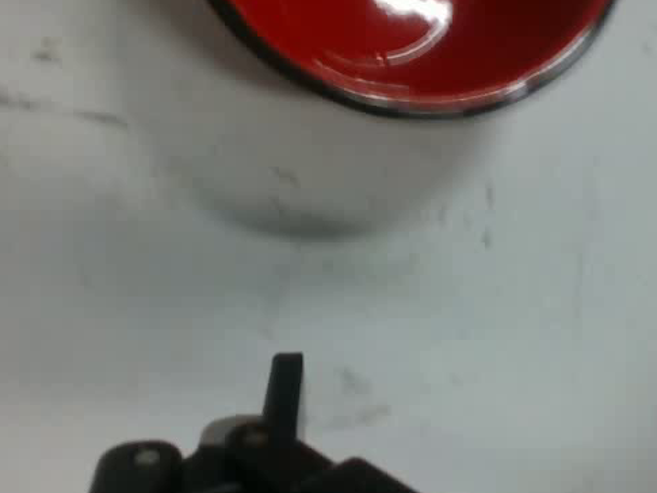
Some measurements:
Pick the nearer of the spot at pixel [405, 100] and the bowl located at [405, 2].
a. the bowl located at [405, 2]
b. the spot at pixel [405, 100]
b.
